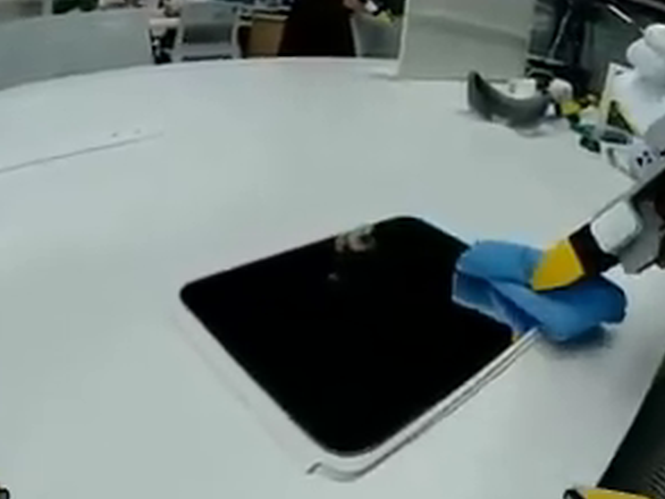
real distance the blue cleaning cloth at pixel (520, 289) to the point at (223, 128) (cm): 49.9
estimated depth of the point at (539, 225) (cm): 49.7
